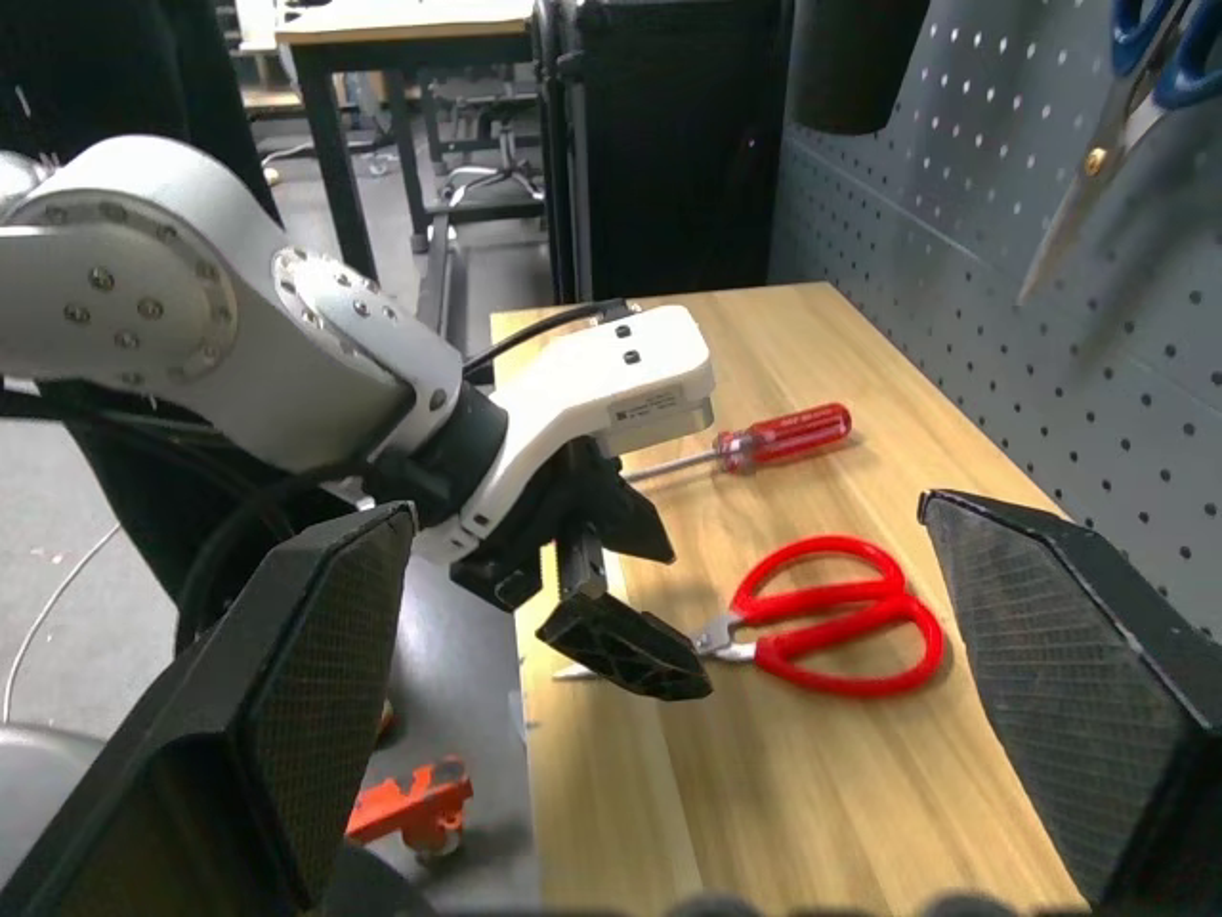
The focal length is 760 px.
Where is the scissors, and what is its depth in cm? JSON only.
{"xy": [774, 654], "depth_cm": 30.9}
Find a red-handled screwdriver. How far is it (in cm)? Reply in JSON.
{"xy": [795, 434], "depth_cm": 43.0}
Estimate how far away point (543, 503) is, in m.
0.252
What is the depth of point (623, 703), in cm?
30.0
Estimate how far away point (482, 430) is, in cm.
23.9
